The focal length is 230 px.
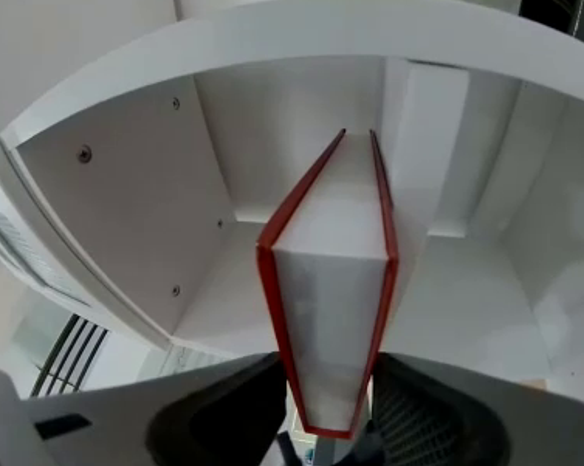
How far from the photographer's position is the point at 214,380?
2.77 inches

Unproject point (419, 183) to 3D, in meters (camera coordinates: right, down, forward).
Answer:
(0.047, -0.019, 0.078)

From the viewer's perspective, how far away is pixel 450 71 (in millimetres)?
43

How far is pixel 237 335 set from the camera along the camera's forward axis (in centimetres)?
26.7

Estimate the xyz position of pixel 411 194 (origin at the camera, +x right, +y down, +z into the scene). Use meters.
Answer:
(0.045, -0.015, 0.081)

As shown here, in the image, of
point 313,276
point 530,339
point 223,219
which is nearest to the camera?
point 313,276

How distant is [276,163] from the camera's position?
0.337m

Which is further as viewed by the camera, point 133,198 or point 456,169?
point 456,169

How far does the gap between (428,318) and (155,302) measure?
0.322 metres

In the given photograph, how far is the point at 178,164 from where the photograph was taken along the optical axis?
0.270 meters

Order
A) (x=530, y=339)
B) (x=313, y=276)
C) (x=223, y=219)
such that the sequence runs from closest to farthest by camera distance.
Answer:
(x=313, y=276)
(x=530, y=339)
(x=223, y=219)

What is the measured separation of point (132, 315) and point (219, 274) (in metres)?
0.128

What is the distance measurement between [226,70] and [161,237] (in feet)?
0.703

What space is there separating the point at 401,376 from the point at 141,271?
25.6cm

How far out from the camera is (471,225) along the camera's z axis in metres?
0.309

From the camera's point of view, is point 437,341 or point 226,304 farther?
point 226,304

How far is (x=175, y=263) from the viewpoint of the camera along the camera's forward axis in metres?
0.282

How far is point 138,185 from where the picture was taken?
219 millimetres

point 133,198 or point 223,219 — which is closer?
point 133,198

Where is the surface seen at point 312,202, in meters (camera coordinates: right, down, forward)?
(0.007, -0.011, 0.085)

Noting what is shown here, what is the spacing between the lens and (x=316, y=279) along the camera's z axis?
0.067 meters

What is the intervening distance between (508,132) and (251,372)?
1.166ft

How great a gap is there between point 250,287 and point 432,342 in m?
0.240
